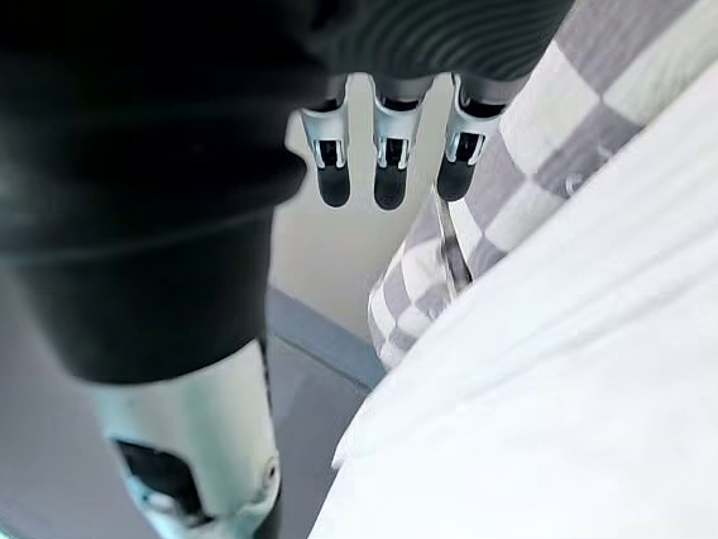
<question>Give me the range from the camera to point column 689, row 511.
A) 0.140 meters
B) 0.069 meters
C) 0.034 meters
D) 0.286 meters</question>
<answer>A</answer>
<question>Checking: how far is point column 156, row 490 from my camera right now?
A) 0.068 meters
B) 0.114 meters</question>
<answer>A</answer>
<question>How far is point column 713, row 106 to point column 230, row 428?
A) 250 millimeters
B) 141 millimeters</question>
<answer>A</answer>
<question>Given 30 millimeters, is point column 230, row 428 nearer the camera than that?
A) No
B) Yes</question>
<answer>A</answer>
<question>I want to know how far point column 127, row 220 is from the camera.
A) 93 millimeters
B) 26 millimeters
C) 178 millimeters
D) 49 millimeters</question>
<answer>D</answer>
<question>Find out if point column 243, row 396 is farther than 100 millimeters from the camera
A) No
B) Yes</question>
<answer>A</answer>
